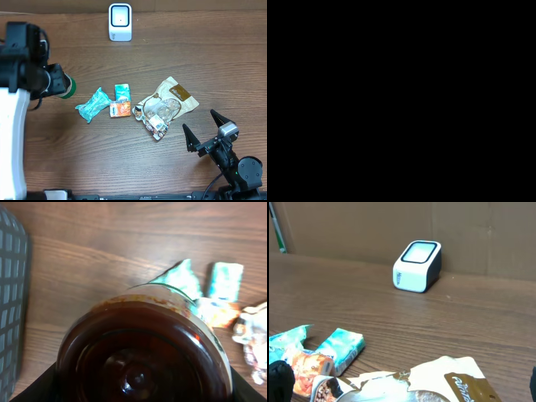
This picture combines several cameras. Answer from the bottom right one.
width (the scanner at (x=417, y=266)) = 12.0 cm
